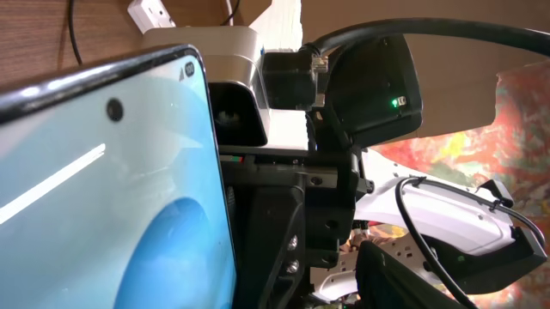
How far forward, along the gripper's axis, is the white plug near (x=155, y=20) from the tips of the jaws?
The white plug near (x=155, y=20) lies ahead of the gripper tips, along the gripper axis, by 35.7 centimetres.
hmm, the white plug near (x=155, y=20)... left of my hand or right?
The side of the gripper that the white plug near (x=155, y=20) is on is the left.
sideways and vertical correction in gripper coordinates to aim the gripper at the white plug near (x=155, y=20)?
The alignment correction needed for the white plug near (x=155, y=20) in the gripper frame is 16.6 centimetres to the left and 7.2 centimetres up.
